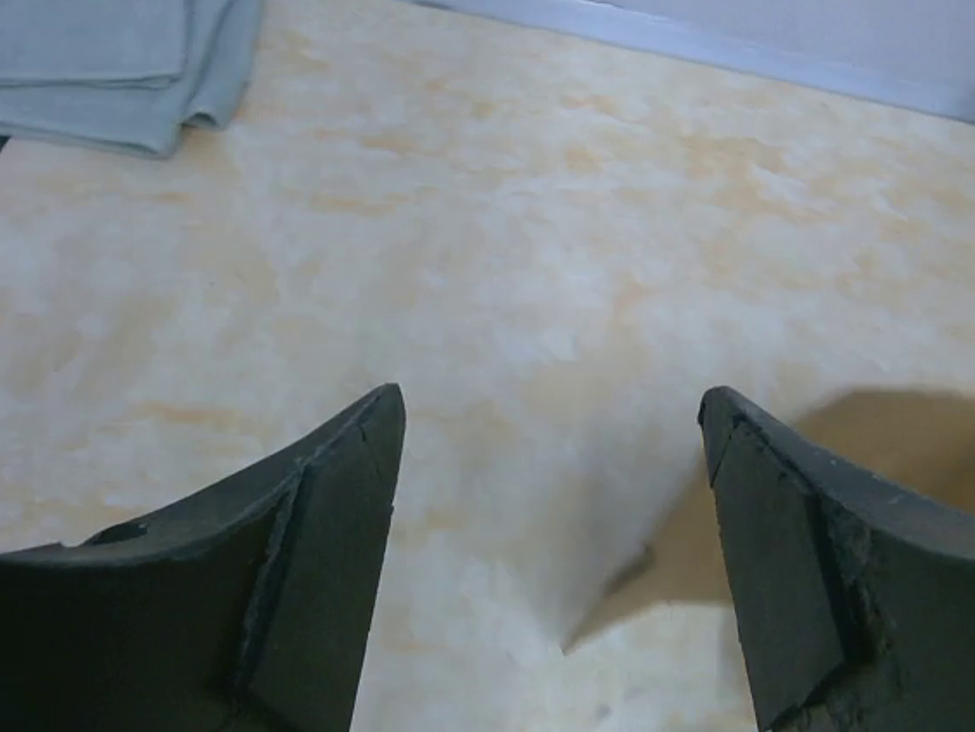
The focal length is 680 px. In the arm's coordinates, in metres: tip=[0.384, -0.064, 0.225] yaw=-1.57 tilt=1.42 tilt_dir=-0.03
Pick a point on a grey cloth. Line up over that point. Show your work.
Grey cloth: at (130, 0)
Going straight down, the gripper lands at: (494, 578)
Offset right in the picture ≈ -0.241 m
Offset up in the picture ≈ 0.309 m
Picture right, in the arm's axes = (cos(yaw), sin(yaw)) = (cos(-1.57), sin(-1.57)) = (0.001, -1.000)
Picture up, in the arm's axes = (-sin(yaw), cos(yaw)) = (1.000, 0.001)
Move = offset right × picture right + offset up × picture up = -0.241 × (0.001, -1.000) + 0.309 × (1.000, 0.001) = (0.309, 0.241) m
Goal = tip + move = (0.384, -0.064) + (0.309, 0.241) = (0.693, 0.177) m
Distance to move = √(0.309² + 0.241²) = 0.392 m
Lined up before moving (within 0.02 m)? 0.392 ≥ 0.02, so no
